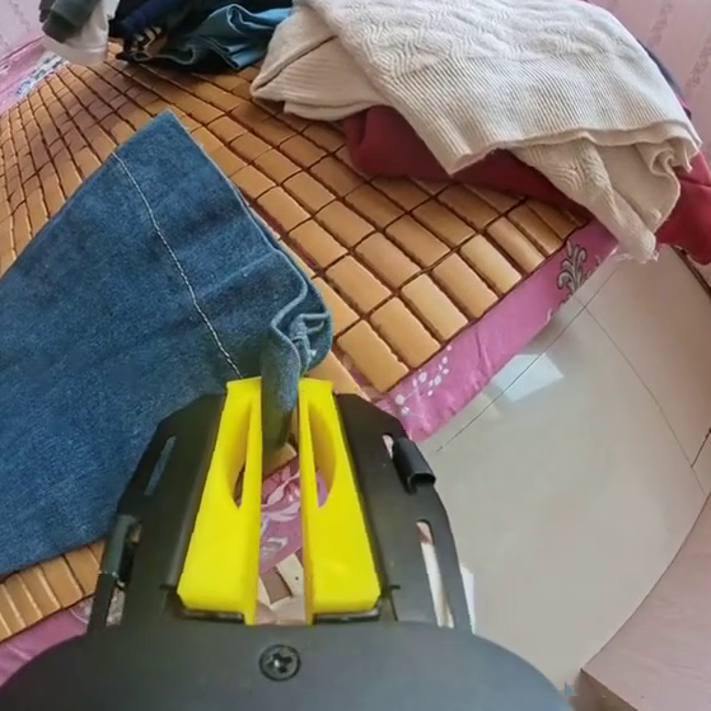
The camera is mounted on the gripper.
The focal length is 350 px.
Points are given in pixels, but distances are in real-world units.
1. How far off is the point at 458,188 from the point at 402,597?
Estimated: 26.8 cm.
2. What's the camera depth reading for the point at 359,584?
It's about 5.9 cm away.
3. How far from the camera would you say the point at 435,165 is?
24.0 cm, roughly.
